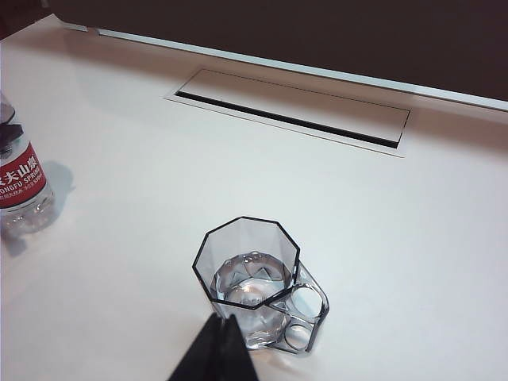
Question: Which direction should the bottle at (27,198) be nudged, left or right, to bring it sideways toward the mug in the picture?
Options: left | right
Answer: right

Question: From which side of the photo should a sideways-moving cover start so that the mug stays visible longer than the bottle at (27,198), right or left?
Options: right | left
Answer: left

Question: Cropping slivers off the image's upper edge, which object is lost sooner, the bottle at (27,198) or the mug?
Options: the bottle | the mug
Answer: the bottle

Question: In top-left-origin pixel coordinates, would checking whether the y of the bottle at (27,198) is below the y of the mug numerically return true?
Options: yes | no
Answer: yes

